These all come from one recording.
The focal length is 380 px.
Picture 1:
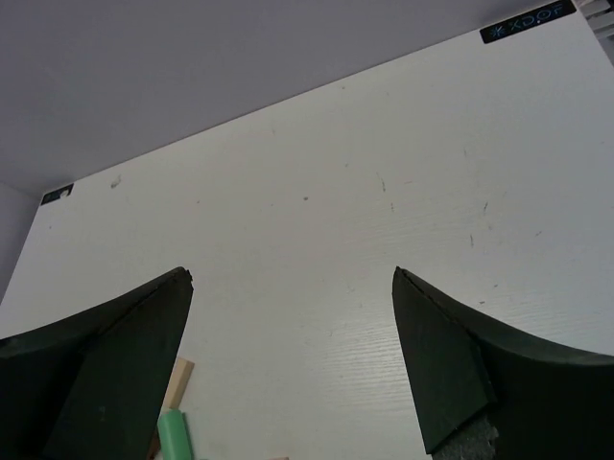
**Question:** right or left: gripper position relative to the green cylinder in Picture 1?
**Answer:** right

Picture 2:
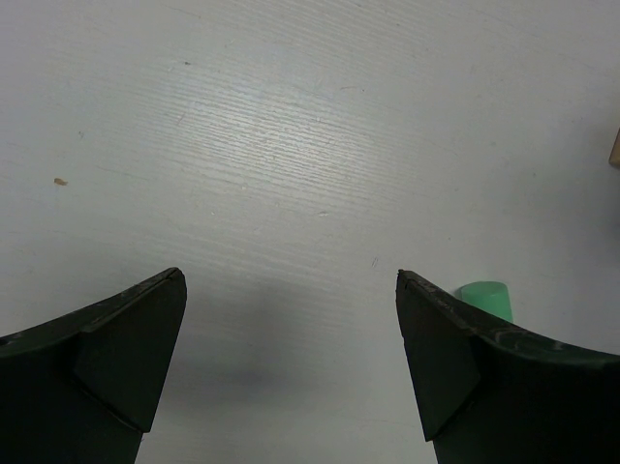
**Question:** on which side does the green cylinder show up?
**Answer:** right

